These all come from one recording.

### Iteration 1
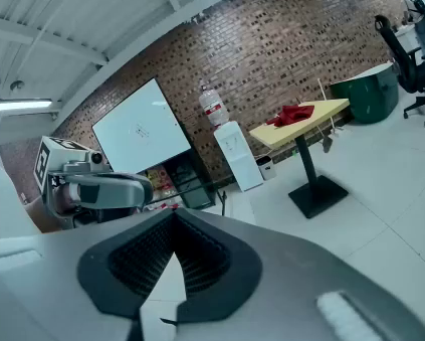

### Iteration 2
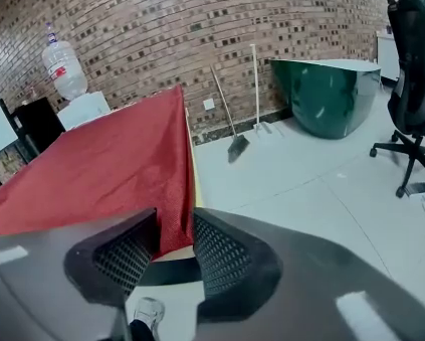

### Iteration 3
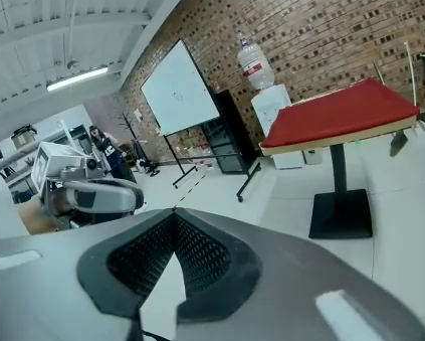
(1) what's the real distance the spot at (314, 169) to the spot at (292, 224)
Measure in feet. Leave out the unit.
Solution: 2.2
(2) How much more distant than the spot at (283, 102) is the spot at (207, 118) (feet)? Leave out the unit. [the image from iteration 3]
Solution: 0.9
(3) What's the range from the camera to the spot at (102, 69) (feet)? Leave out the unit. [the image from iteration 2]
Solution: 2.8
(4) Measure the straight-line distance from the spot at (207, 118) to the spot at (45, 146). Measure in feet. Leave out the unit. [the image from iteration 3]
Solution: 5.0
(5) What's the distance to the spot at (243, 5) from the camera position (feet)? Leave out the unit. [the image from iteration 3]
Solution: 3.5
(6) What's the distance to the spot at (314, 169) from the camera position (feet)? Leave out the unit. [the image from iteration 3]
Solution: 4.9
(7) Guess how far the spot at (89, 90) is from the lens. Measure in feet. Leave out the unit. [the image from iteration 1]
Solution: 6.2
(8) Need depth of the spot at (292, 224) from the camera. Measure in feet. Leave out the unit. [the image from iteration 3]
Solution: 3.7
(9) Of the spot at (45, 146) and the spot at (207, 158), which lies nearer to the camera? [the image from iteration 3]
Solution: spot at (45, 146)
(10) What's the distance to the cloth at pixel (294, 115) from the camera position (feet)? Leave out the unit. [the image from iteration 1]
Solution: 3.2
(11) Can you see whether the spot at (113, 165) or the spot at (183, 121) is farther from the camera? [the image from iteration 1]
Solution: spot at (183, 121)
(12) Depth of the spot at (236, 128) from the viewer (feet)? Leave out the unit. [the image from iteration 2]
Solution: 5.0
